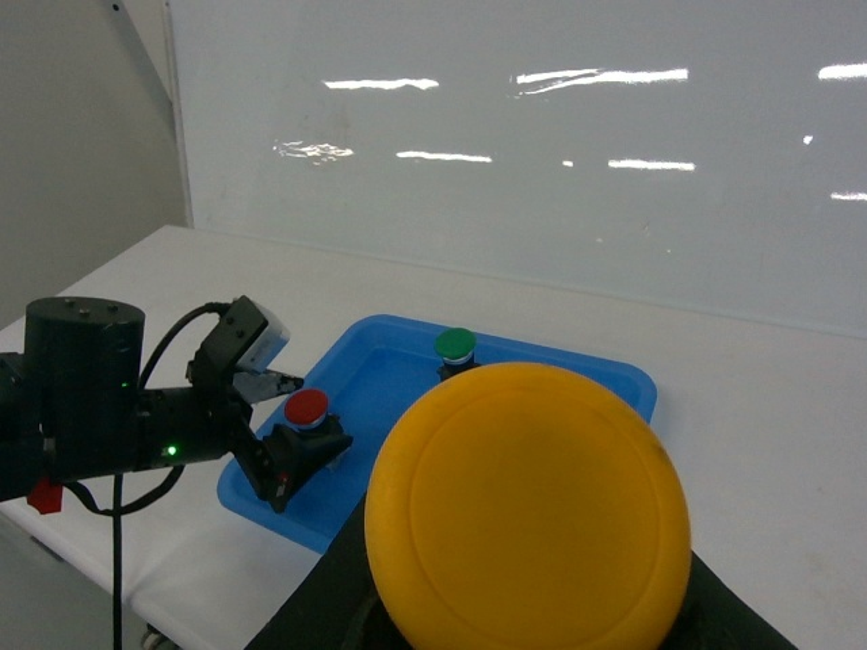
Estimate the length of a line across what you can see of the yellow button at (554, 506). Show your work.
Real span ≈ 4.0 cm
Endpoints: (365, 506), (687, 506)
Span in the image = 687 - 365 = 322 px
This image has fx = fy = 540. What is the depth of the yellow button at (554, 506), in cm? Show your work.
Depth = focal length × real span / span in the image = 540 × 4.0 / 322 = 6.7 cm
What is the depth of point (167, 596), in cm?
43.3
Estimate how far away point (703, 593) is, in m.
0.064
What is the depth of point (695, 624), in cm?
6.1
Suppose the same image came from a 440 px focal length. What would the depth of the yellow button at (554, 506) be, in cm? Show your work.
Depth = focal length × real span / span in the image = 440 × 4.0 / 322 = 5.5 cm
